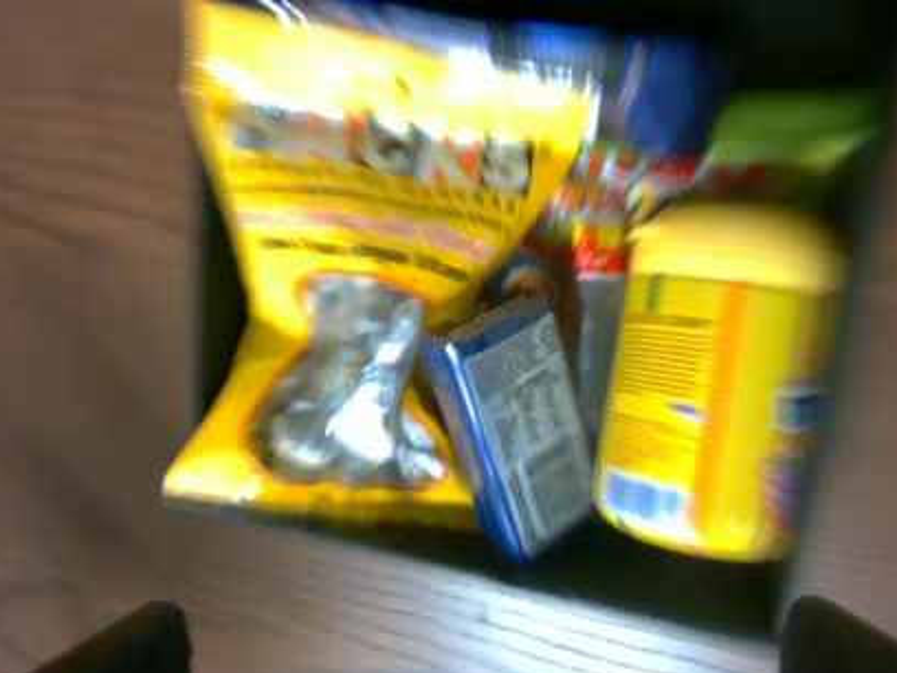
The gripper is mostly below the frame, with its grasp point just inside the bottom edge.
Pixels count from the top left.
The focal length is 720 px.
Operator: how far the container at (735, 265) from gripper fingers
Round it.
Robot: 13 cm
